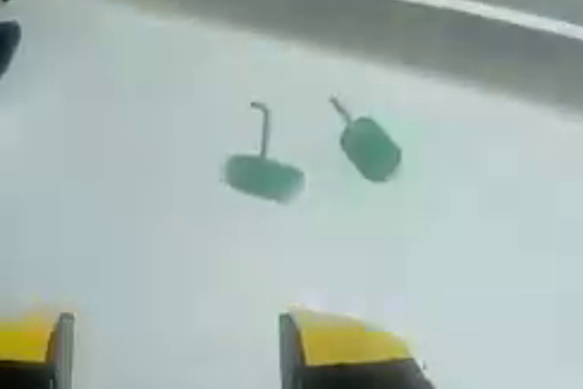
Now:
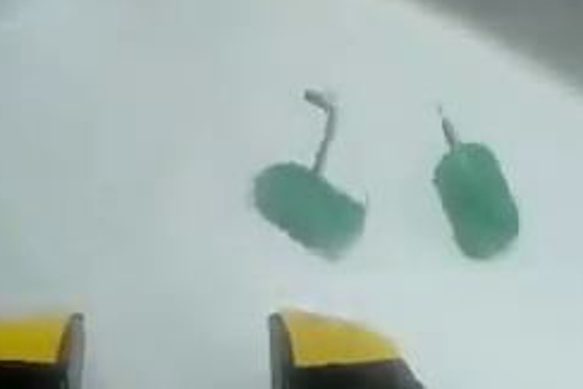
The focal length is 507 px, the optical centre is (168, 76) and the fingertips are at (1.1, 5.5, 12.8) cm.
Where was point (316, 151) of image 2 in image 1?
[261, 140]
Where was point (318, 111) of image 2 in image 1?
[258, 112]
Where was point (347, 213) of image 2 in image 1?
[292, 178]
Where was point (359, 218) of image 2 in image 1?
[301, 180]
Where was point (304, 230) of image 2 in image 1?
[262, 190]
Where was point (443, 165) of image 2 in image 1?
[345, 135]
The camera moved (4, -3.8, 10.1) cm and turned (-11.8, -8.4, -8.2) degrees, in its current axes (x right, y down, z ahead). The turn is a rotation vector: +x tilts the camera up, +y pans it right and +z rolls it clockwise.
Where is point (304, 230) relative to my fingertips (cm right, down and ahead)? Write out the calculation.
Match in image 1: (262, 190)
Lens distortion: noticeable, but triangulation still works here
Corrected for the turn = (262, 190) rotated by (11.8, 8.4, 8.2) degrees = (328, 104)
Parallax in y = 104 - 230 = -126 px
Pixels from centre = 104 - 76 = 28 px
Depth = (focal length × move down - pixels from centre × move ahead) / parallax = (507 × (-3.8) - 28 × 10.1) / (-126) = (-1926.6 - 282.8) / (-126) = -2209.4 / (-126) = 17.5 cm
Right of the camera ≈ 5.0 cm
Down from the camera ≈ 5.6 cm
Offset = (right, down, depth) - fingertips = (5.0, 5.6, 17.5) - (1.1, 5.5, 12.8) = (3.9, 0.1, 4.7) cm
Would closing now pinch that exact spot? no
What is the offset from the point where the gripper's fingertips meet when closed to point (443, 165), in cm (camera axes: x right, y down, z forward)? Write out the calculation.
Match in image 1: (345, 135)
Lens distortion: noticeable, but triangulation still works here
Corrected for the turn = (345, 135) rotated by (11.8, 8.4, 8.2) degrees = (428, 62)
Parallax in y = 62 - 165 = -103 px
Pixels from centre = 62 - 76 = -14 px
Depth = (focal length × move down - pixels from centre × move ahead) / parallax = (507 × (-3.8) - (-14) × 10.1) / (-103) = (-1926.6 - (-141.4)) / (-103) = -1785.2 / (-103) = 17.3 cm
Right of the camera ≈ 10.6 cm
Down from the camera ≈ 3.5 cm
Offset = (right, down, depth) - fingertips = (10.6, 3.5, 17.3) - (1.1, 5.5, 12.8) = (9.5, -2.0, 4.5) cm
Would closing now pinch that exact spot? no
